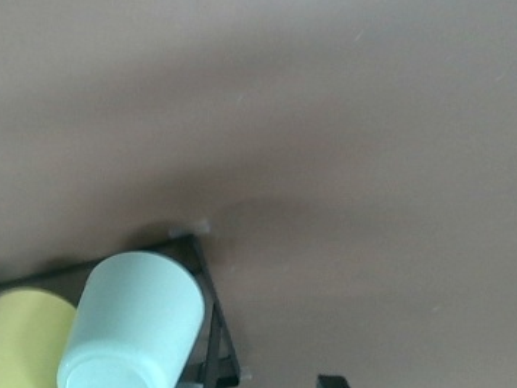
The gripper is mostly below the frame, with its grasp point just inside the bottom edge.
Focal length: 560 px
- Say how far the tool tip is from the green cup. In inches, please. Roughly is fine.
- 5 inches
